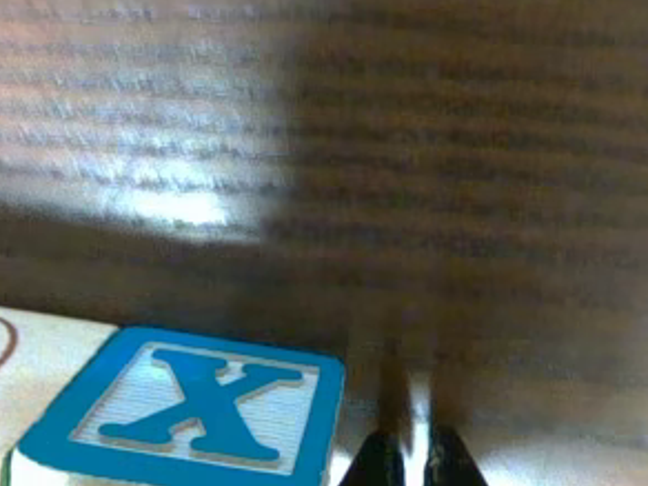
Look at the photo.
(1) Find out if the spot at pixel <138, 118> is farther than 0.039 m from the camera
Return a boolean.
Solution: true
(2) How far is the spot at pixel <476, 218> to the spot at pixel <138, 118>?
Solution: approx. 0.043 m
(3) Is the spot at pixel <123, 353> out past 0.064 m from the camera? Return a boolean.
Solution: true
